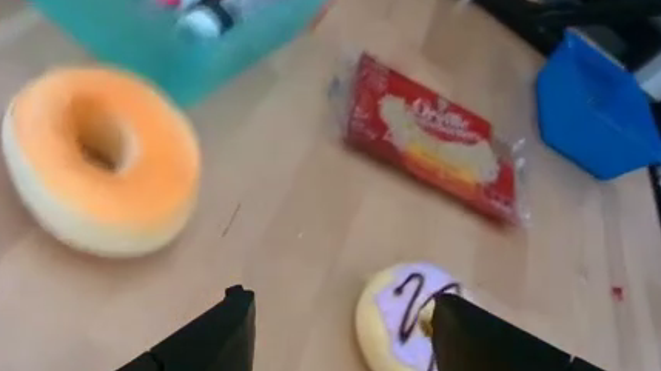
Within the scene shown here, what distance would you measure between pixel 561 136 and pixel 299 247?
35.5 centimetres

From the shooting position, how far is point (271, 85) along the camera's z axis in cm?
36.1

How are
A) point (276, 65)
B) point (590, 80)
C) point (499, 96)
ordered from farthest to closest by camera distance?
point (590, 80)
point (499, 96)
point (276, 65)

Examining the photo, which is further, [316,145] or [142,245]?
[316,145]

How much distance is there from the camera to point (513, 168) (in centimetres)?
43.7

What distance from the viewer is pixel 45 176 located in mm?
197

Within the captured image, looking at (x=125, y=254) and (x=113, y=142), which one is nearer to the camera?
(x=125, y=254)

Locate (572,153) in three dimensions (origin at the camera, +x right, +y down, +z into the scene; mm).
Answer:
(247, -32, 533)

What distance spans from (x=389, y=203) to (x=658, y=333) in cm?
28.1

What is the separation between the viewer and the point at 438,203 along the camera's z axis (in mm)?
380

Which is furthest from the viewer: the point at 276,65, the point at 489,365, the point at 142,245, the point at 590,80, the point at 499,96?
the point at 590,80

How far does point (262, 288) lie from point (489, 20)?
1.749 ft

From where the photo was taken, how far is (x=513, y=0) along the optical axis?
0.673 m

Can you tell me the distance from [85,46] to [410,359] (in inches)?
9.93

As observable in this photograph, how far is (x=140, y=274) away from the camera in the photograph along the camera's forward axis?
22.9 centimetres

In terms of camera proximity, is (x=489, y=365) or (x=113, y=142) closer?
(x=489, y=365)

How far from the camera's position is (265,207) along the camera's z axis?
29.3 cm

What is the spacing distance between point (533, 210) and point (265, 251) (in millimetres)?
274

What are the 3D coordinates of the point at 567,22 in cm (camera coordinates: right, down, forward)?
(29.5, -20.3, 66.0)

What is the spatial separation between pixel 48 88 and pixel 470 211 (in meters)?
0.300

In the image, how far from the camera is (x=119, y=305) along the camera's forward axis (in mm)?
215

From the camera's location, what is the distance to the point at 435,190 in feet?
1.269

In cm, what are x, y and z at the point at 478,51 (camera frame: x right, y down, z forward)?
(16.5, -14.9, 58.5)
